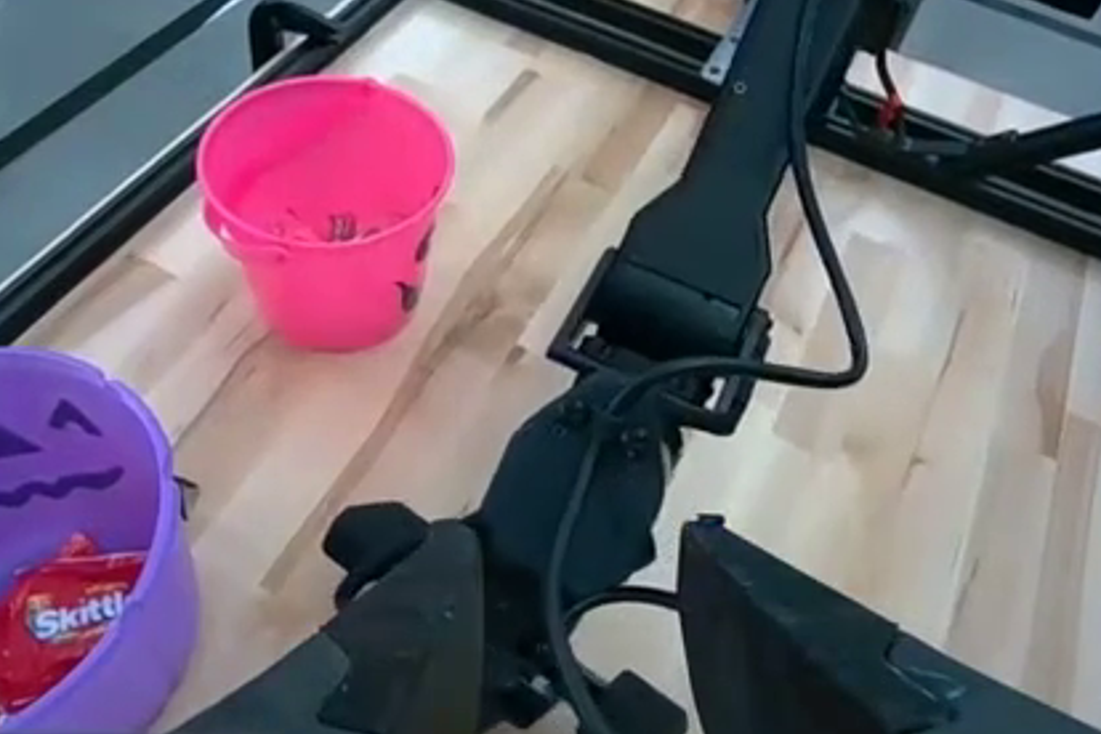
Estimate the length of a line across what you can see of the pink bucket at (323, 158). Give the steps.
Actual size ≈ 16.8 cm
Edges: (325, 78), (325, 349)
Size in the image = 349 − 78 = 271 px
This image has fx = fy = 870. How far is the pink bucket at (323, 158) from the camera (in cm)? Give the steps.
Distance = focal length × actual size / size in the image = 870 × 16.8 / 271 = 53.9 cm
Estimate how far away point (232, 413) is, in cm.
52.6
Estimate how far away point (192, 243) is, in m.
0.598
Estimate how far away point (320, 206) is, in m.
0.595
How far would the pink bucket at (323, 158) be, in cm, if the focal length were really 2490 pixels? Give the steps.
Distance = focal length × actual size / size in the image = 2490 × 16.8 / 271 = 154.4 cm
